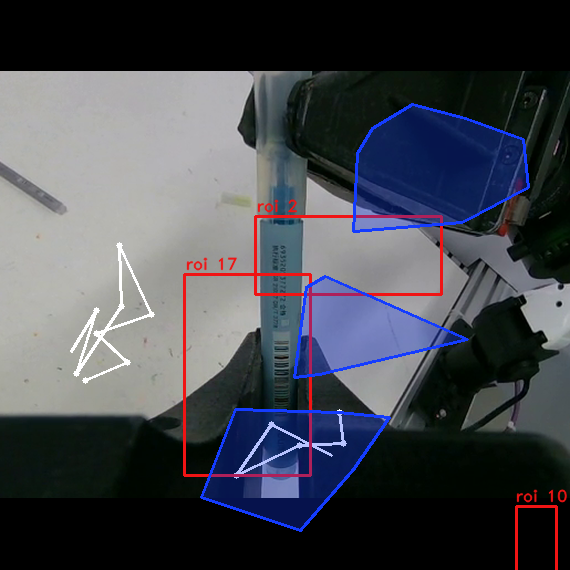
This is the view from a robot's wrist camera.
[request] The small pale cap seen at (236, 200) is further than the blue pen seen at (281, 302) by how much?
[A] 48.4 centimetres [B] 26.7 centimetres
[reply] A
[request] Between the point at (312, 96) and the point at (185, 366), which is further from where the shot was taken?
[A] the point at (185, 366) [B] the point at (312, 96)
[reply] A
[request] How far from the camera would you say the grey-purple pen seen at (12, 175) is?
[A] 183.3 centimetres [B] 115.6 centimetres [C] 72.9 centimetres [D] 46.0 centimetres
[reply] D
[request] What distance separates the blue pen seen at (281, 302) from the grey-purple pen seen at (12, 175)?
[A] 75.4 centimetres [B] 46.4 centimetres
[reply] B
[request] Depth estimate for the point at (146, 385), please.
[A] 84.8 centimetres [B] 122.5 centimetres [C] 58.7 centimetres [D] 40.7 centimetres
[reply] D
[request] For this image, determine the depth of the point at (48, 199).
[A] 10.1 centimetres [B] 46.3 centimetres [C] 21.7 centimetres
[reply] B
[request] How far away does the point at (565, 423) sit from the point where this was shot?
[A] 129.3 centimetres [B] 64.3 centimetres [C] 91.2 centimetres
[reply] B
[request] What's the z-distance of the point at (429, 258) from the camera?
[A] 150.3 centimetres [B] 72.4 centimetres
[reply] B
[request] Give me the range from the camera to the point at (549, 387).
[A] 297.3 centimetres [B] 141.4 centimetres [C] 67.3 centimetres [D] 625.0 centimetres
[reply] C
